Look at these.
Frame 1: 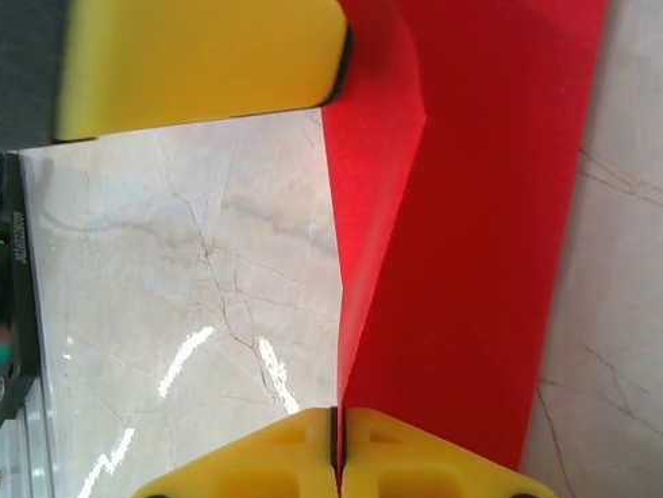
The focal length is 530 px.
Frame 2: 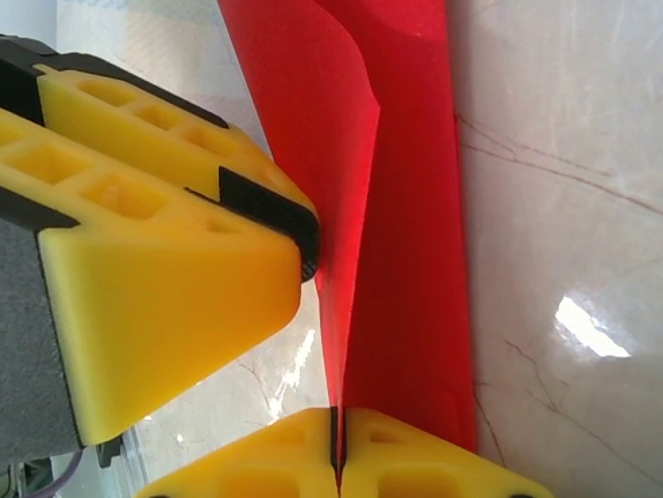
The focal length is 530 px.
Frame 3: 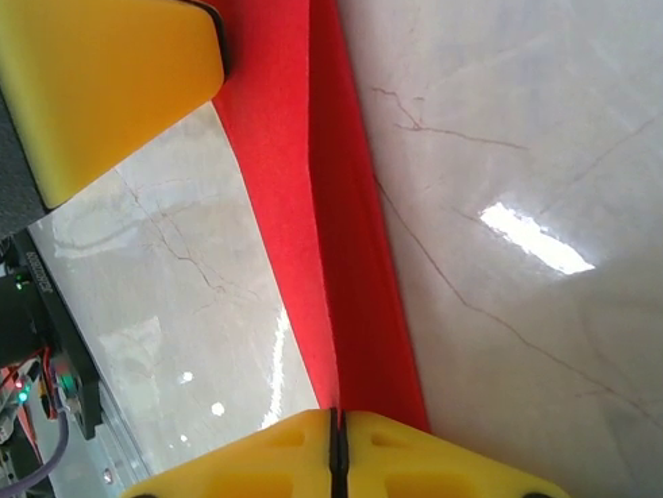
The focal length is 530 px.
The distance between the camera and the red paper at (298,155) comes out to 93 millimetres.
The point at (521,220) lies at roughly 65 millimetres from the camera.
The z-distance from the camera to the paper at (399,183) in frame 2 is 85 millimetres.
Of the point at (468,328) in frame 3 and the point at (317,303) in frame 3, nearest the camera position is the point at (468,328) in frame 3.
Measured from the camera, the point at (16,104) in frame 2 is 105 millimetres away.
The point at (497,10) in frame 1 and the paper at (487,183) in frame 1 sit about 33 millimetres from each other.
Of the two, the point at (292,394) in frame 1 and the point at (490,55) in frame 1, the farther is the point at (292,394) in frame 1.
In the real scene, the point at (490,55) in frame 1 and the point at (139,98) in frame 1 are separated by 66 millimetres, point to point.
